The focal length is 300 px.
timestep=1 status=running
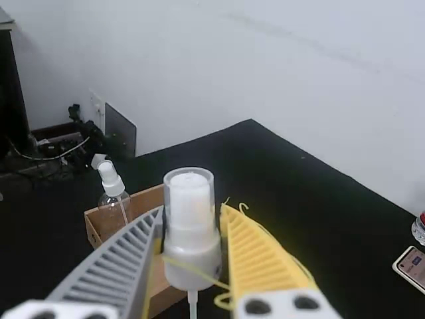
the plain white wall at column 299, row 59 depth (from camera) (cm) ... 68
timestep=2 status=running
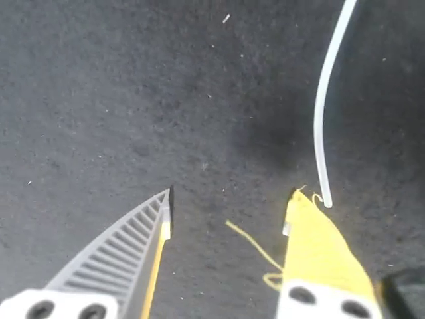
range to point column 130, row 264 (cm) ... 9
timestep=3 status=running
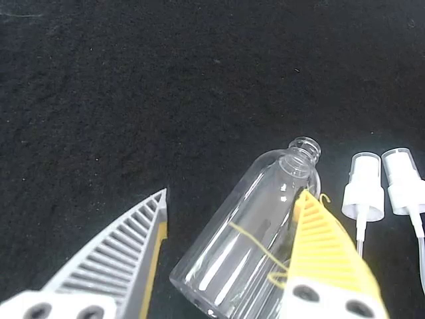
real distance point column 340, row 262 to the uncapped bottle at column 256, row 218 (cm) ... 7
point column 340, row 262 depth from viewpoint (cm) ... 9
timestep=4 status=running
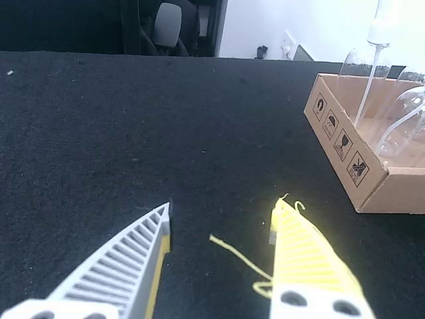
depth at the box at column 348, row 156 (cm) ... 29
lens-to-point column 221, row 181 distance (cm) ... 29
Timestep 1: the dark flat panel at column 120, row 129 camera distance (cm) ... 150
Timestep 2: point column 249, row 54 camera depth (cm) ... 12
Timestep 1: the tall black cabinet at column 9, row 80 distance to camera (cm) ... 152
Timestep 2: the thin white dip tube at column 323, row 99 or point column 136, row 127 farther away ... point column 136, row 127
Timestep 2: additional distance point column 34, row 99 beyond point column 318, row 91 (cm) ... 5
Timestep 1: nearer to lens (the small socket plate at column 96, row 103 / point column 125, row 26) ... point column 125, row 26
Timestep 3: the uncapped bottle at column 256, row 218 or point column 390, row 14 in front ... uncapped bottle at column 256, row 218
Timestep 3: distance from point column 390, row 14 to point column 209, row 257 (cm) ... 32
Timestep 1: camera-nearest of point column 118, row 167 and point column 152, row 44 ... point column 118, row 167
